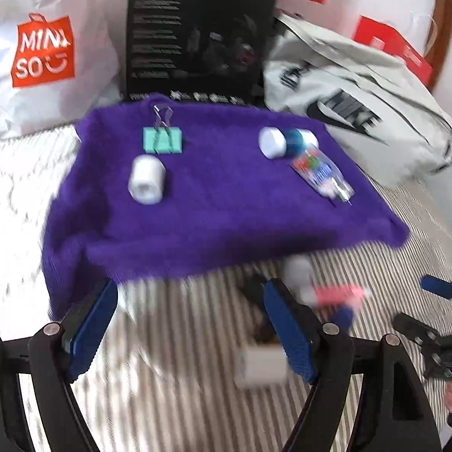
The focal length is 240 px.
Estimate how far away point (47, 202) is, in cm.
21.0
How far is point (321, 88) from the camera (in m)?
0.285
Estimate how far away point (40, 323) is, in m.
0.140
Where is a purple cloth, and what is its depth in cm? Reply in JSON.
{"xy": [214, 206], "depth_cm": 22.2}
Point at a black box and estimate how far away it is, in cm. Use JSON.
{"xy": [198, 33], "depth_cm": 25.6}
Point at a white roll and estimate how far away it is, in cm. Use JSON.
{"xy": [147, 179], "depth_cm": 19.9}
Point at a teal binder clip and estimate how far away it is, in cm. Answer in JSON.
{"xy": [163, 140], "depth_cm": 25.5}
